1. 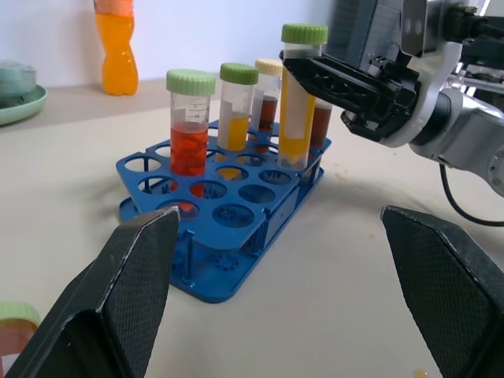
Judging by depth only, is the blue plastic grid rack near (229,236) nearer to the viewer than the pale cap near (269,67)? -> Yes.
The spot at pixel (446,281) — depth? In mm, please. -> 70 millimetres.
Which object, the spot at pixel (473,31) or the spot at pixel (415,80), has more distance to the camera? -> The spot at pixel (415,80).
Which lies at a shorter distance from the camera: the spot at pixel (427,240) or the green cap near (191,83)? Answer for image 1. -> The spot at pixel (427,240).
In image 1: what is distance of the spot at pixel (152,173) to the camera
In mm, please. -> 239 millimetres.
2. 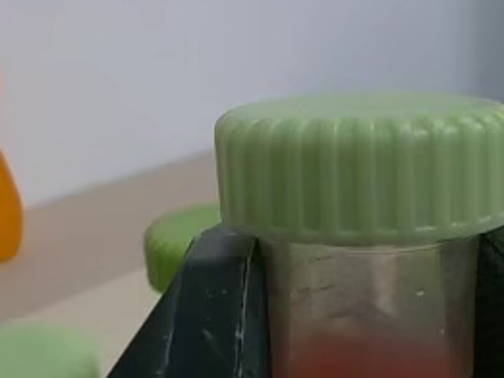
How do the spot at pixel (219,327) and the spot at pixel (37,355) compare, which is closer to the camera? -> The spot at pixel (219,327).
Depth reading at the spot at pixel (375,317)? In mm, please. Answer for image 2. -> 80 millimetres.
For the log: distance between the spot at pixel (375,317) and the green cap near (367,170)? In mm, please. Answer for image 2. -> 17 millimetres.
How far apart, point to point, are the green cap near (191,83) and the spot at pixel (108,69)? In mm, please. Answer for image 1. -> 426 millimetres.
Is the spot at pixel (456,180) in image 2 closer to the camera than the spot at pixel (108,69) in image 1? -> Yes.
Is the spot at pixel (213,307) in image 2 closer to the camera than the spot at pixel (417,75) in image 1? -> Yes.
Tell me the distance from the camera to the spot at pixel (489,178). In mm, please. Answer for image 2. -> 76 millimetres.
